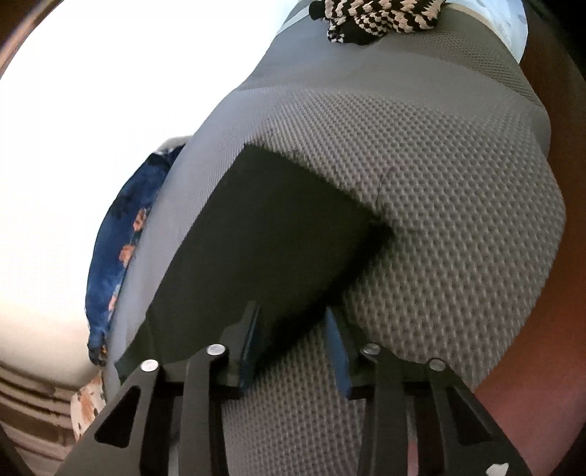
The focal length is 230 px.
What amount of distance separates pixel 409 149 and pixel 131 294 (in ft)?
1.850

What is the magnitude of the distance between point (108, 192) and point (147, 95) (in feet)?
0.861

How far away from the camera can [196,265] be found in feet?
0.728

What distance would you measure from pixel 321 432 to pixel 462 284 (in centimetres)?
11.5

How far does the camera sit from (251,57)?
42.0cm

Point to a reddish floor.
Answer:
(531, 330)

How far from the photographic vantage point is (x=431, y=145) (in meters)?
0.113

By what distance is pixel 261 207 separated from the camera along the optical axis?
186 mm

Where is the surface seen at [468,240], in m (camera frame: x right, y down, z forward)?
(0.087, -0.004, 0.087)

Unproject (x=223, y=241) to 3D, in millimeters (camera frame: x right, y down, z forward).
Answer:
(-65, -7, 204)

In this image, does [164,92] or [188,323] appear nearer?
[188,323]

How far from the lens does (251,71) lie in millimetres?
445

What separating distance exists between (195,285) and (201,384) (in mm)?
170

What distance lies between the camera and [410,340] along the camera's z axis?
93 millimetres

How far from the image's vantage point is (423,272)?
99 mm

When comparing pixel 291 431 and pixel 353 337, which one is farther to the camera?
pixel 291 431

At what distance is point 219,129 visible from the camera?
0.362m

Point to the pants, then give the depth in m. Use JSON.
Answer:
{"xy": [263, 241], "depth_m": 0.169}

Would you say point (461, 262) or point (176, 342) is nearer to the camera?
point (461, 262)
